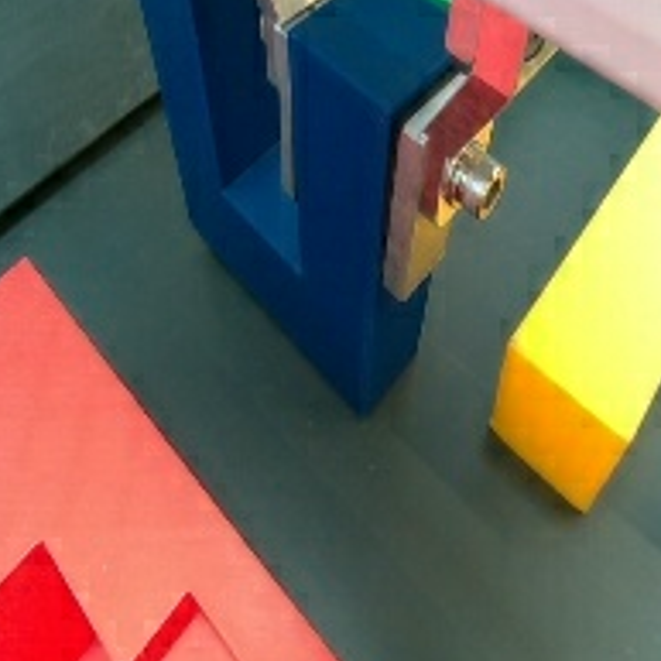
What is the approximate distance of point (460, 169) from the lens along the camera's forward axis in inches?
4.71

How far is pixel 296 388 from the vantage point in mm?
196

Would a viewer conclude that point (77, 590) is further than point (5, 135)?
No

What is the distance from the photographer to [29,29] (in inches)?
9.49

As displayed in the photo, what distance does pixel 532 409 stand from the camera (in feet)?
0.53

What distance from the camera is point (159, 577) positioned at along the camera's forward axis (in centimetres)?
11.3

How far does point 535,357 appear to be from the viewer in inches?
6.02

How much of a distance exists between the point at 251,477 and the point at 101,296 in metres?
0.09

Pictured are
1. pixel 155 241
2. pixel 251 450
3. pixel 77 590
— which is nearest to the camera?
pixel 77 590

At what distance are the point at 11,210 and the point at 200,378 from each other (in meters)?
0.13

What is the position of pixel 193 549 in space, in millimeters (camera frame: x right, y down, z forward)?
(-29, 35, 115)

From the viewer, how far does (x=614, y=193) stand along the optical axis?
0.598 ft

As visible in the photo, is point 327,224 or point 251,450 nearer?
point 327,224

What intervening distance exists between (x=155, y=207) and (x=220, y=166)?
2.63 inches

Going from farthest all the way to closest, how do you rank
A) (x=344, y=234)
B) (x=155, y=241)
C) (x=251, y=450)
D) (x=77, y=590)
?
(x=155, y=241)
(x=251, y=450)
(x=344, y=234)
(x=77, y=590)

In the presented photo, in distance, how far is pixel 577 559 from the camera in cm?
16.3

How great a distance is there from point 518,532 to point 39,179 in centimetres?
23.1

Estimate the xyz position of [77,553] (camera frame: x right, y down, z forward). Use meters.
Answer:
(-0.055, 0.036, 0.116)

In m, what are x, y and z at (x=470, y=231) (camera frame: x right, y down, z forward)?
(0.060, -0.032, 0.228)

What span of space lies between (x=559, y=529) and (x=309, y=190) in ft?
0.36

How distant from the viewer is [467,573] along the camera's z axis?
0.534ft

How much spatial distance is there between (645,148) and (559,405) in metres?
0.09

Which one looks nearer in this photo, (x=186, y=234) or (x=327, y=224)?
(x=327, y=224)
